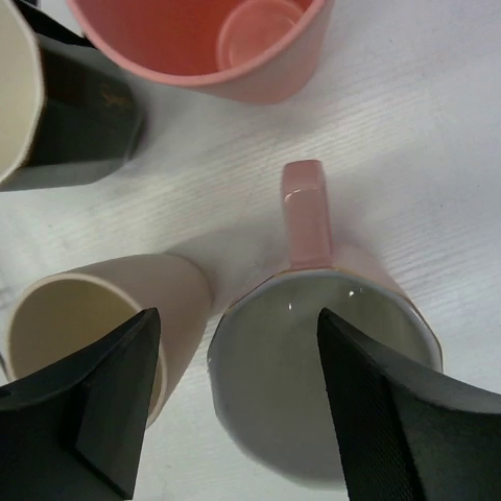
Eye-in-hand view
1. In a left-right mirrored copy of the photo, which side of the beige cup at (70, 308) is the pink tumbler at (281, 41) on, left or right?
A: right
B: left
B: left
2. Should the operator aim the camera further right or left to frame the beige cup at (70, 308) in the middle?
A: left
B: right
A: left
